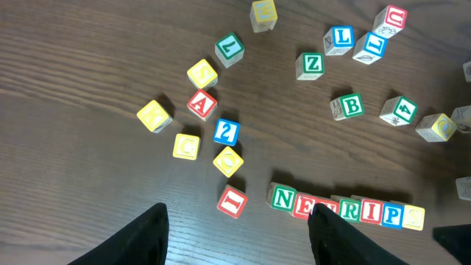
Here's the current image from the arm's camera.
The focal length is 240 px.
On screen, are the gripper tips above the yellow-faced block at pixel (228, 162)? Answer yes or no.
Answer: No.
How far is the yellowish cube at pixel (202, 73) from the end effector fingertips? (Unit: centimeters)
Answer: 25.0 cm.
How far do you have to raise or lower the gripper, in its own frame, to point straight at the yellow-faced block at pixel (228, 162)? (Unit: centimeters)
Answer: Down 9.7 cm.
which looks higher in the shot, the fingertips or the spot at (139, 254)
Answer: The fingertips.
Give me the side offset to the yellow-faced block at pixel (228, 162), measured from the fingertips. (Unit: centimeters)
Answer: Left 1.1 cm.
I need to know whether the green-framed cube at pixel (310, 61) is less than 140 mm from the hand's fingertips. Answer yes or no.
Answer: No.
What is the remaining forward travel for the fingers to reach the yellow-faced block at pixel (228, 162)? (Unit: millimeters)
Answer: 189 mm.
